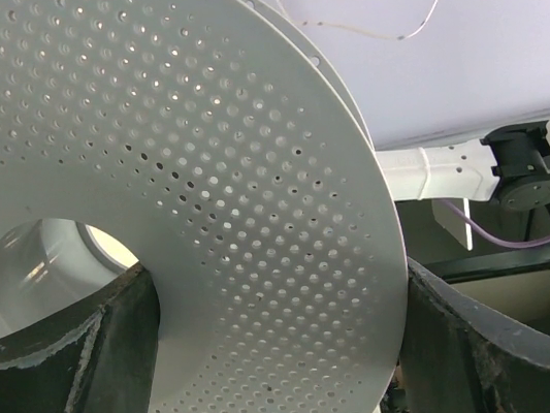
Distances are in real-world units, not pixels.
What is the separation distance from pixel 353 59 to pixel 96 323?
77.3 centimetres

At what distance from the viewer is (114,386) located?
97mm

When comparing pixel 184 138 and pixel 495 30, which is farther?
pixel 495 30

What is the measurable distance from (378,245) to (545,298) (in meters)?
5.190

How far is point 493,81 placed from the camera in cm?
81.6

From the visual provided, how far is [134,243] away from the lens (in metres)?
0.122

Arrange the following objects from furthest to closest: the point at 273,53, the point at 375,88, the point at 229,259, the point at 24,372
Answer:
the point at 375,88
the point at 229,259
the point at 273,53
the point at 24,372

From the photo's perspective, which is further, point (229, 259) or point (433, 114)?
point (433, 114)

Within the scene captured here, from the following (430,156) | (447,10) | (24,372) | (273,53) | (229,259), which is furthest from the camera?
(447,10)

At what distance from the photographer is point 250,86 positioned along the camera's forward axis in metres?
0.104

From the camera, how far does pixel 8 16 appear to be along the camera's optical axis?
106 millimetres

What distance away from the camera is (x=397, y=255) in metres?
0.116

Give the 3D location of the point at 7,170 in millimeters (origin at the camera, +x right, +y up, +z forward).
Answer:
(-72, 10, 120)

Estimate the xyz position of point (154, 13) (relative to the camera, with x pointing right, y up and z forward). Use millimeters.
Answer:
(-28, 44, 102)

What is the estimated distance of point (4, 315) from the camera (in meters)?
0.137

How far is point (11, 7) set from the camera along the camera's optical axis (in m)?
0.105

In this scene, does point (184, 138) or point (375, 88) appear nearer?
point (184, 138)

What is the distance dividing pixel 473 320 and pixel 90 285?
13.1cm

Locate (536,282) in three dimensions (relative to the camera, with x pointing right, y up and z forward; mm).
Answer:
(2563, -745, 4318)

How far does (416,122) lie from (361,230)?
2.737 ft

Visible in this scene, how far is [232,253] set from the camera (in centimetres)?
12.0

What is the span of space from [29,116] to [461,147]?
1.719 ft

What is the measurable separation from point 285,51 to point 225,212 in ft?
0.140
